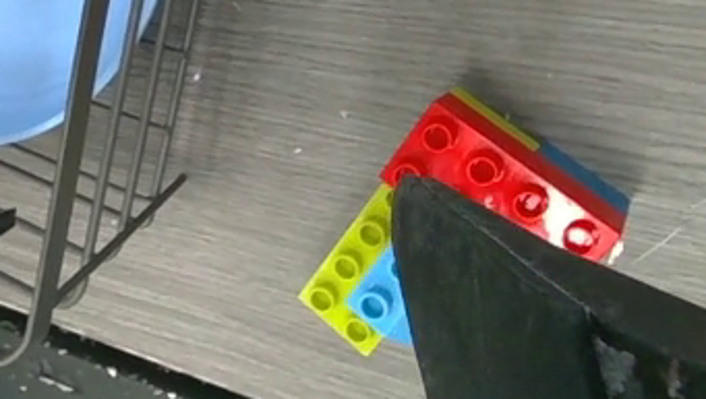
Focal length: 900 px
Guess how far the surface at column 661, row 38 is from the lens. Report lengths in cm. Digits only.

29.3

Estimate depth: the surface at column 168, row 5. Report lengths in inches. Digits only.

12.8

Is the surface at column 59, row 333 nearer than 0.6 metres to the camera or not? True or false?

true

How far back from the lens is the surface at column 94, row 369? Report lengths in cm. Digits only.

40.2

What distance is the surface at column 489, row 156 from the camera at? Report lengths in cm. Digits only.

27.6

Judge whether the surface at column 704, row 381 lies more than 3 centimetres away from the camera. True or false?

true

